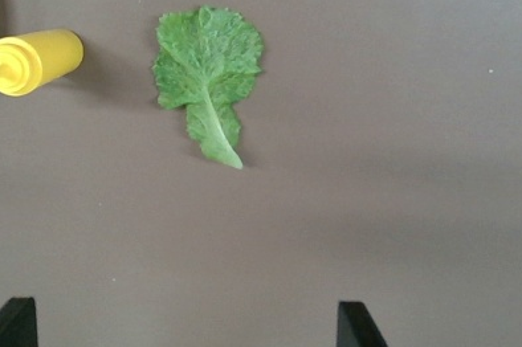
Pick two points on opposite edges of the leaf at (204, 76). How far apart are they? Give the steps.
Real span ≈ 13.8 cm
Opposite edges: (196, 139), (214, 8)
Apparent span = √((214 - 196)² + (139 - 8)²) = 132 px
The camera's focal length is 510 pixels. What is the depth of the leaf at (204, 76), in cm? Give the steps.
Depth = focal length × real span / apparent span = 510 × 13.8 / 132 = 53.3 cm
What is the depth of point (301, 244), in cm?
60.0
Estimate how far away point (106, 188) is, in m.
0.58
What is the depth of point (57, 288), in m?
0.61
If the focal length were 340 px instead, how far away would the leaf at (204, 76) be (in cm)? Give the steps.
Depth = focal length × real span / apparent span = 340 × 13.8 / 132 = 35.5 cm
